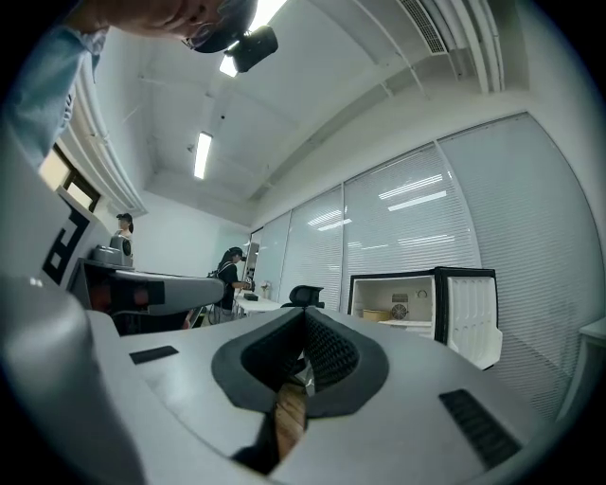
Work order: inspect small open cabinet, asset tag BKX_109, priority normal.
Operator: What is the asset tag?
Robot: The asset tag is BKX_109.
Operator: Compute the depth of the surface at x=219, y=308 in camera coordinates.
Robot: About 5.4 ft from the camera.
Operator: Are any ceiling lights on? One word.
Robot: Yes
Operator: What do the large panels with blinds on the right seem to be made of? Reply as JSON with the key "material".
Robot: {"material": "glass"}
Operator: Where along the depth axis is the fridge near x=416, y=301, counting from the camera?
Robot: Its depth is about 2.0 ft.
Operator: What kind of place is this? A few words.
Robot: An indoor office or lab room
